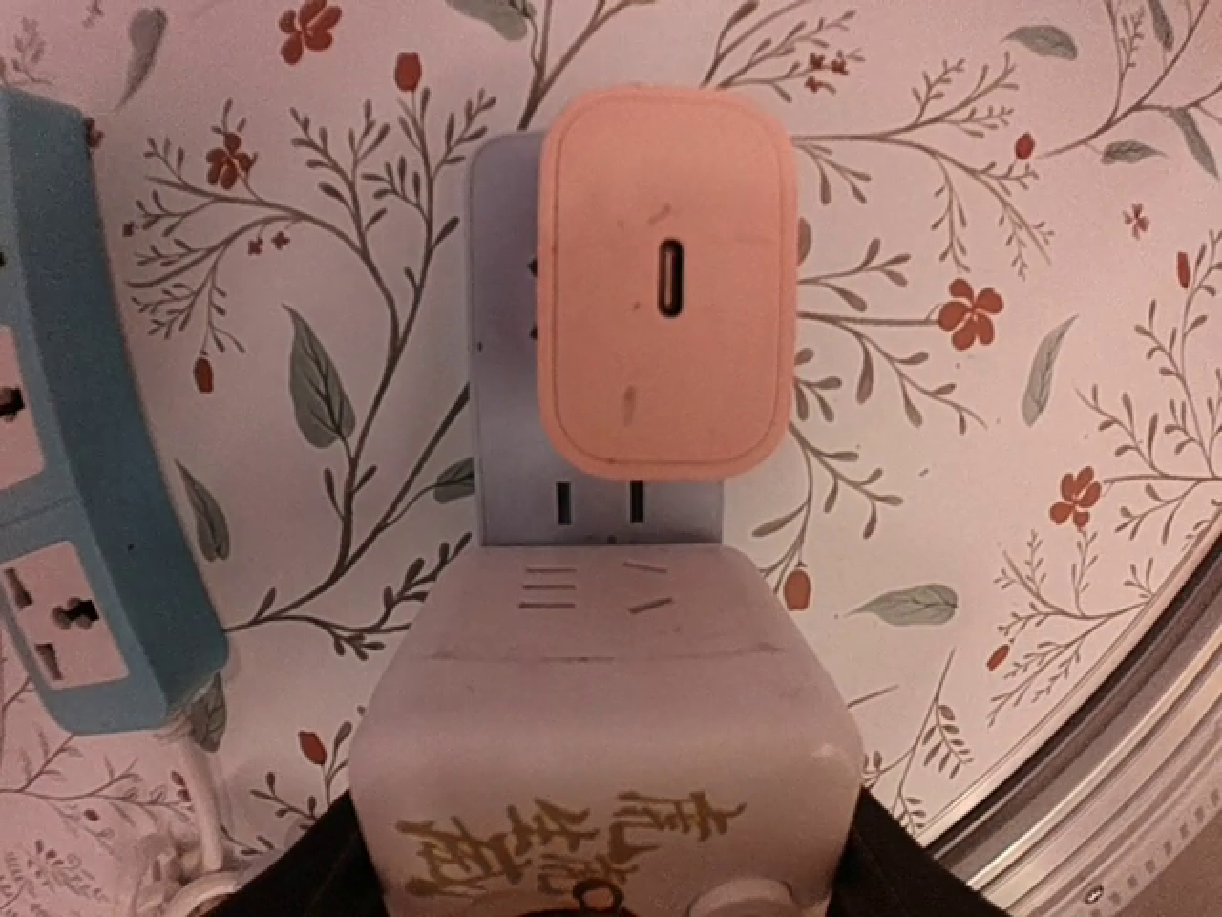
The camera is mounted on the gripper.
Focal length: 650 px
Prompt: What does the pink charger measure across? No need to be exact.
Response: 3 cm

Prompt: What depth would a depth sensor at the camera report for the white plug block? No need to be exact.
Response: 6 cm

Prompt: Between the pink charger and the grey power strip, what's closest to the camera?
Response: the pink charger

